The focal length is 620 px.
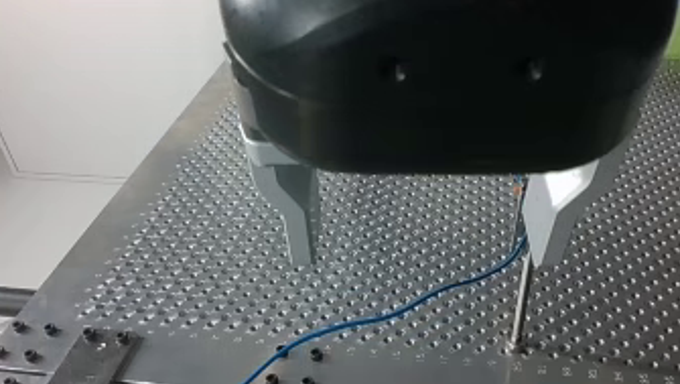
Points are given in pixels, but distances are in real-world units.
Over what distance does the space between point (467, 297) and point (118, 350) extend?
0.311m

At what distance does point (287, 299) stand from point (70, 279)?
0.718 ft

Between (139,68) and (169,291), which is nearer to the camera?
(169,291)

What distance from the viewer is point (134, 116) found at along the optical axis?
1.835m

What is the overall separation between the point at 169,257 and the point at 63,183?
1.558 m

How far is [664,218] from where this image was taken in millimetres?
639

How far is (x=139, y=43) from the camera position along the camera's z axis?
5.529 feet

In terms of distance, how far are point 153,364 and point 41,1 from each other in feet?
4.734

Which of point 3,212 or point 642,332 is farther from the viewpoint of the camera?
point 3,212

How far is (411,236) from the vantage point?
25.27 inches

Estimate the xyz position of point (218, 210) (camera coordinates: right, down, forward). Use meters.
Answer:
(-0.136, 0.021, 0.701)

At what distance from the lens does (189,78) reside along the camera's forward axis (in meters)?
1.717

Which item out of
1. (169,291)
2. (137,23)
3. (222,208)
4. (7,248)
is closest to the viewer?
(169,291)

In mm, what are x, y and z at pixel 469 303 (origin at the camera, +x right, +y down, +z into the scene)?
(120, 103, 558)

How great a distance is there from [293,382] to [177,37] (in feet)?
4.372

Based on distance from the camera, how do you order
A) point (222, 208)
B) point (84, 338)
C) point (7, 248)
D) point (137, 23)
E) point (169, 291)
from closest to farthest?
point (84, 338), point (169, 291), point (222, 208), point (137, 23), point (7, 248)

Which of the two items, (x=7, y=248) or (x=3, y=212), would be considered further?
(x=3, y=212)

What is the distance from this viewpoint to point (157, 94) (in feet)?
5.816

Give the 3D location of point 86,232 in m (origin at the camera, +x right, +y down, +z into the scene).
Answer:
(-0.272, 0.044, 0.682)

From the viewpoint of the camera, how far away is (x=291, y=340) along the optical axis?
0.537m

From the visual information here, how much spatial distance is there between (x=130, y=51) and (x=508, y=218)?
134.1 centimetres

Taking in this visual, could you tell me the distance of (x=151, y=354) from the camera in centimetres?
53.5

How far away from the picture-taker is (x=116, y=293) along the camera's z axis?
60.1 cm
